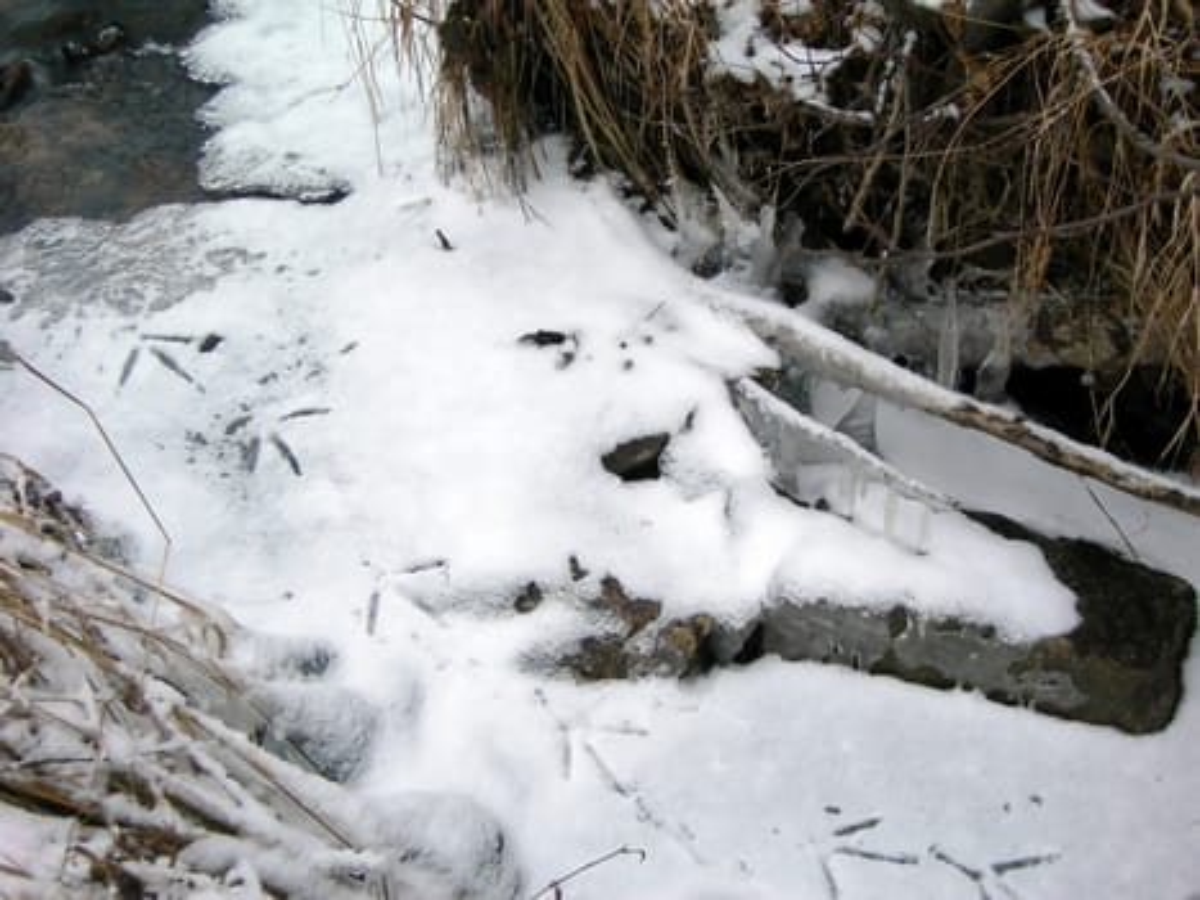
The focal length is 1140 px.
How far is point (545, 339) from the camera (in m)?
1.914
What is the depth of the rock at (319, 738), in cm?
150.4
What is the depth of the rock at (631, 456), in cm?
179.3
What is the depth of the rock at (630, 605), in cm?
166.6
